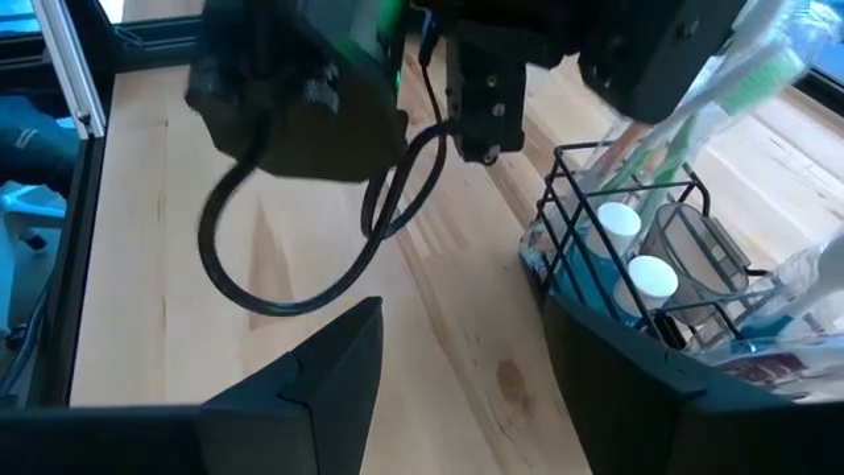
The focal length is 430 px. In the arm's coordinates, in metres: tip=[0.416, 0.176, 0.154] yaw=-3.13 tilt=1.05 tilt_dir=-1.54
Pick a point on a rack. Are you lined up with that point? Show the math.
Rack: at (590, 239)
Spot straight below the gripper: (456, 458)
Error right in the image ≈ 0.072 m
Error up in the image ≈ 0.087 m
Image right, in the arm's axes = (cos(yaw), sin(yaw)) = (cos(-3.13), sin(-3.13)) = (-1.000, -0.012)
Image up, in the arm's axes = (-sin(yaw), cos(yaw)) = (0.012, -1.000)
Move = error right × image right + error up × image up = 0.072 × (-1.000, -0.012) + 0.087 × (0.012, -1.000) = (-0.071, -0.088) m
New position = tip + move = (0.416, 0.176) + (-0.071, -0.088) = (0.345, 0.088) m
Length of the move = √((-0.071)² + (-0.088)²) = 0.113 m
Lined up (within 0.02 m)? 0.113 ≥ 0.02, so no
